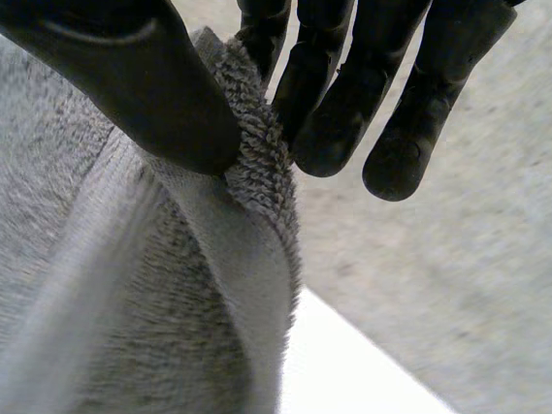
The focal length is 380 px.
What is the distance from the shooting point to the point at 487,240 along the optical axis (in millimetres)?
562

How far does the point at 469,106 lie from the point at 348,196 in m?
0.227

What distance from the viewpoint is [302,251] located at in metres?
0.693

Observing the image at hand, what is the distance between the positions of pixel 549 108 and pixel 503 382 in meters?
0.397

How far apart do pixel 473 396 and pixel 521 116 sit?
1.369 feet

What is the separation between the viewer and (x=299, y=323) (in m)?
0.573

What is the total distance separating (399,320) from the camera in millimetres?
622

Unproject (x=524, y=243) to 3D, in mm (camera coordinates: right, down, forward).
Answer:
(352, 52, 542)

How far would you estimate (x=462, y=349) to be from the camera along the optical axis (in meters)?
0.583

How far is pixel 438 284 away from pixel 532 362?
0.519ft

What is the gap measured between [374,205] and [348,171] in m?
0.072

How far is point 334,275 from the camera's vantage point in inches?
26.29

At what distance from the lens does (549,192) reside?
0.526 metres

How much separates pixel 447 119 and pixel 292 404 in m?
0.453

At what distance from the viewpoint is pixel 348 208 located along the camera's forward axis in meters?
0.652

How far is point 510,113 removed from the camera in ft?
1.778

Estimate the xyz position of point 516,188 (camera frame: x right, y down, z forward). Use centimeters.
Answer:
(34.2, -2.6, 54.3)

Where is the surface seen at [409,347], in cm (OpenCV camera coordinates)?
(21.5, 22.6, 61.6)
